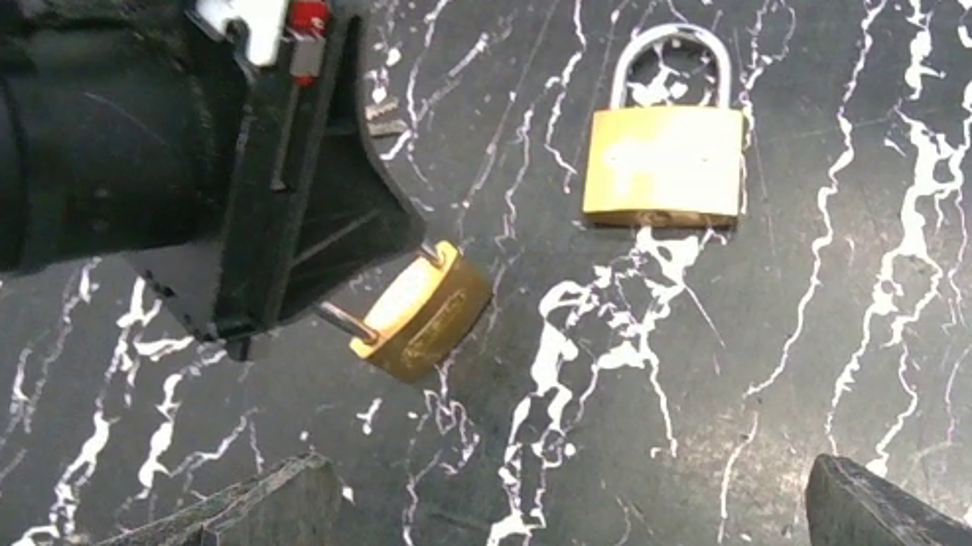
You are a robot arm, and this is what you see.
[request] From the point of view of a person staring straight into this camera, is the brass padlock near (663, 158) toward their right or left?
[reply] Left
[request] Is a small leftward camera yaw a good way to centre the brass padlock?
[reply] No
